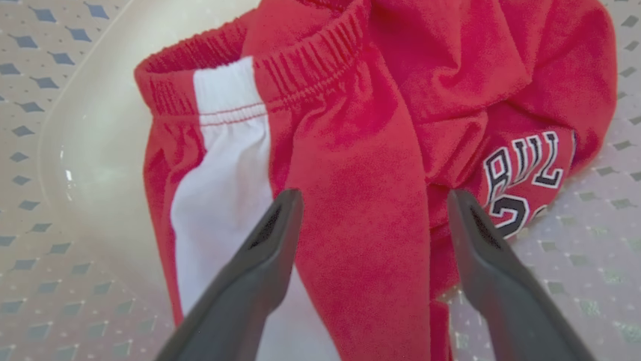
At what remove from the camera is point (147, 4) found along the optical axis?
163 millimetres

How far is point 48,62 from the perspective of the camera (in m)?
0.14

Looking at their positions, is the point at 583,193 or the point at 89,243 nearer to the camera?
the point at 583,193

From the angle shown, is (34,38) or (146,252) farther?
(146,252)

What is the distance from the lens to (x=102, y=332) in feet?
0.47

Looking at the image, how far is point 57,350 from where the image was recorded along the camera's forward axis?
12.7 cm

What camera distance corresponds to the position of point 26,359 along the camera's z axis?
11.8 centimetres

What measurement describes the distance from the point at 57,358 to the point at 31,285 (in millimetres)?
29

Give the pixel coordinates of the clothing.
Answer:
[364,148]

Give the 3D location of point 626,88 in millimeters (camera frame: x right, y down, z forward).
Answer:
(136, -42, 145)

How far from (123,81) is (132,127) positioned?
0.87 inches

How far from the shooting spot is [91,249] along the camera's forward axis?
0.17 m

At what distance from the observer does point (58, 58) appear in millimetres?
147

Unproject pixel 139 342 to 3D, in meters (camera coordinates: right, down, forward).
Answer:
(-0.072, 0.065, 0.152)

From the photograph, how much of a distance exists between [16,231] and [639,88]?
25.5 centimetres

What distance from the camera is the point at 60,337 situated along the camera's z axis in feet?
0.43

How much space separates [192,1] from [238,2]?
2.2 centimetres
